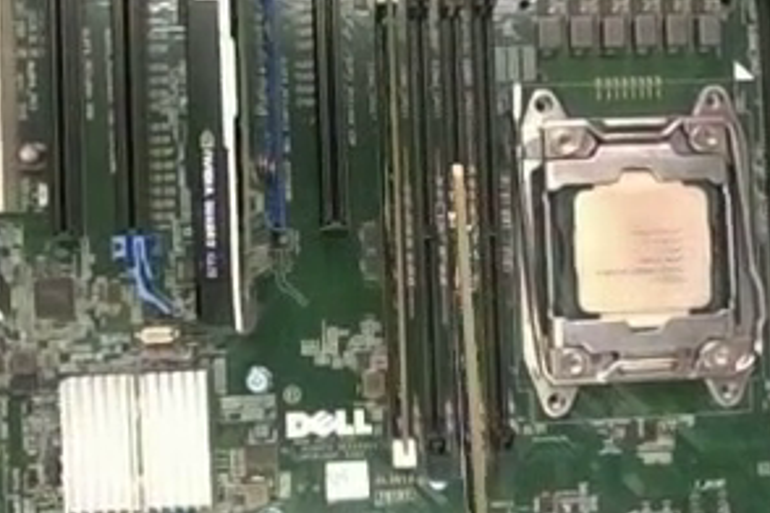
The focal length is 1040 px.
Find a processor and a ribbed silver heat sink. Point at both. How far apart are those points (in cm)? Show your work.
Processor: pixel (642, 247), depth ≈ 32.5 cm
Ribbed silver heat sink: pixel (134, 443), depth ≈ 30.9 cm
Offset in the image plane ≈ 16.5 cm
Depth offset = 32.5 − 30.9 = 1.6 cm
Straight-line distance = √(offset in the image plane² + depth offset²) = √(16.5² + 1.6²) = 16.6 cm
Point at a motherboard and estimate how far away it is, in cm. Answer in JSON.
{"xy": [352, 422], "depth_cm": 32.4}
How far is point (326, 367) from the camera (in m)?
0.324
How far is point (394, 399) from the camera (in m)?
0.323
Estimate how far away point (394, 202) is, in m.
0.325
